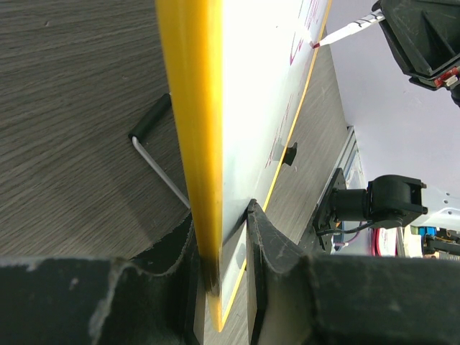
Prompt: Could you estimate how far the marker at 376,17 is from the fingertips of the gripper?
Response: 236mm

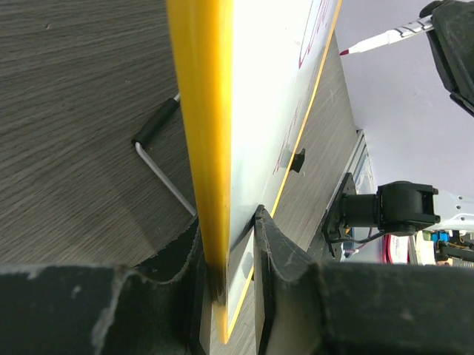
Prompt: Could you estimate how far the marker at 424,25 is from the fingertips of the gripper?
Response: 202mm

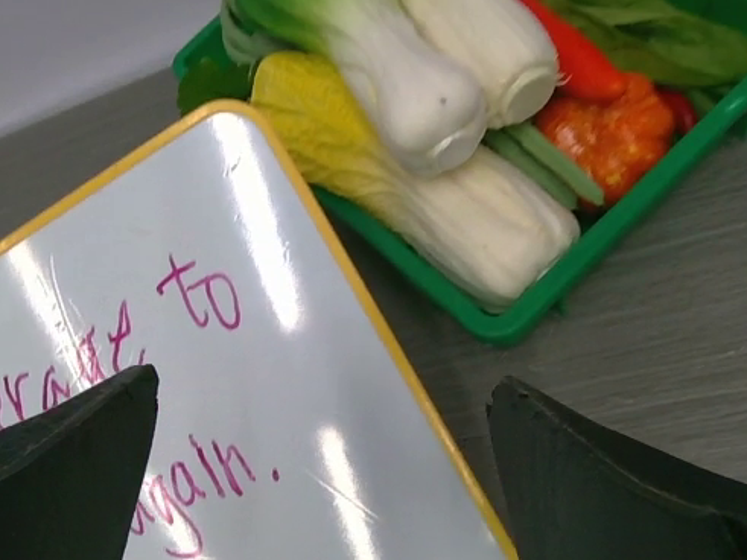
Prompt: Could you estimate how far the board at 317,540 is from the fingertips of the gripper?
Response: 163mm

